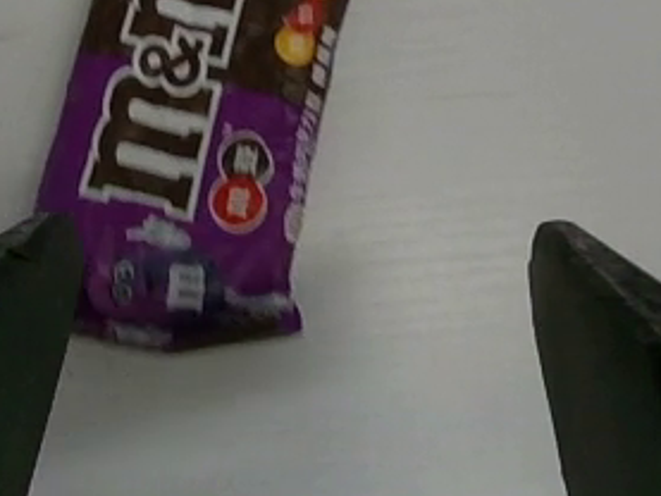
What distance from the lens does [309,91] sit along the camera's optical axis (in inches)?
7.84

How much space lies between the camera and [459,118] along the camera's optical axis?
0.220m

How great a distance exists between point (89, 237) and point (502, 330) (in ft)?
0.313

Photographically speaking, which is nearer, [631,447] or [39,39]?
[631,447]

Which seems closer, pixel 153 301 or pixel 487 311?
pixel 153 301

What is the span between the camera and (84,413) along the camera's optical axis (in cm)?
19.6

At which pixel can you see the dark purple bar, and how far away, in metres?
[220,53], 0.194 metres

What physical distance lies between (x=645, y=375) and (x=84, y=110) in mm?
130

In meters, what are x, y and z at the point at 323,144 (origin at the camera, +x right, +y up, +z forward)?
(-0.002, 0.024, 0.211)

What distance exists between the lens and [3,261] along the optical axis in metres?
0.122

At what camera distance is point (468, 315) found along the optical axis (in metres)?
0.218

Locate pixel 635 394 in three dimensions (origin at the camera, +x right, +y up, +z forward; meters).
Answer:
(0.032, -0.015, 0.100)

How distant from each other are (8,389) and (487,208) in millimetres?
127

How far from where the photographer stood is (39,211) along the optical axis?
0.617 ft

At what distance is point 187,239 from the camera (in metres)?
0.188

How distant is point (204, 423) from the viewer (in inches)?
7.96

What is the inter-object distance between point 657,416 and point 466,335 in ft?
0.407

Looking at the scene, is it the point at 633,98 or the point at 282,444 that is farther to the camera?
the point at 633,98
